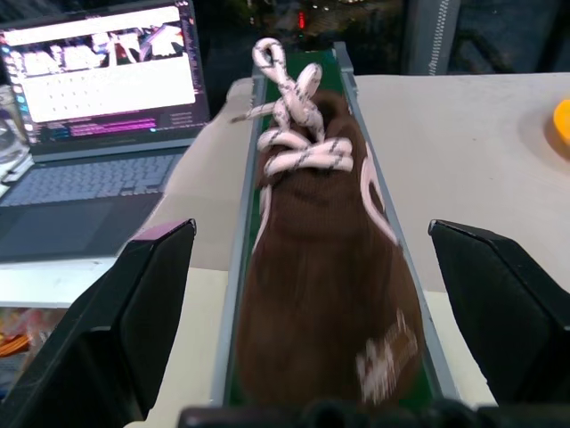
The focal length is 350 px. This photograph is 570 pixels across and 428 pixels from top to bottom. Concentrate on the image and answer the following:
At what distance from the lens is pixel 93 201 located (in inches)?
17.79

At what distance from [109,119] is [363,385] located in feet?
1.825

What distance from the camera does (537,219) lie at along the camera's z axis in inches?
10.62

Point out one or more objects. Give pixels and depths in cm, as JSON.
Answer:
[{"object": "brown shoe", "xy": [324, 258], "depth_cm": 12.0}]

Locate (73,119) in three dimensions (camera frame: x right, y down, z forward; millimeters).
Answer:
(-329, -147, 537)

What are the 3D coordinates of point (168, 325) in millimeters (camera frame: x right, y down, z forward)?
(-27, 26, 82)

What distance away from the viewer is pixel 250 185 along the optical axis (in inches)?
8.49

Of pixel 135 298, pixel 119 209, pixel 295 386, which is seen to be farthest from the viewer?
pixel 119 209

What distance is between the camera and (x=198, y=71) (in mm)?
509

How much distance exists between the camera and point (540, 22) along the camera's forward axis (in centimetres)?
79.2

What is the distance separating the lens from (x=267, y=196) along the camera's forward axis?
0.142 m

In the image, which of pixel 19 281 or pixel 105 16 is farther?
pixel 105 16

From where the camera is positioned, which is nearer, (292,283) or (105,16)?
(292,283)

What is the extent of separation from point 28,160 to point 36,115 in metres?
0.077

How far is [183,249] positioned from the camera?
0.096m

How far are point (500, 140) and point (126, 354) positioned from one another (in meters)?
0.392

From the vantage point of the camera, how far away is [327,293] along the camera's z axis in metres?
0.115
